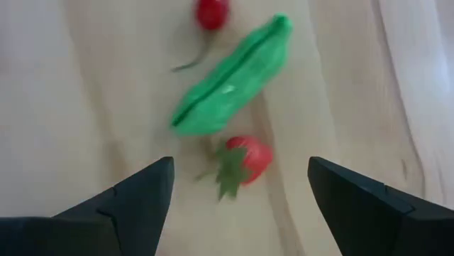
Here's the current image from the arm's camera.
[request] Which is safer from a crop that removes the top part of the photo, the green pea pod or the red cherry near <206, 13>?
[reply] the green pea pod
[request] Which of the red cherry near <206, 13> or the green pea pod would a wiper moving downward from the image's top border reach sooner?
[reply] the red cherry
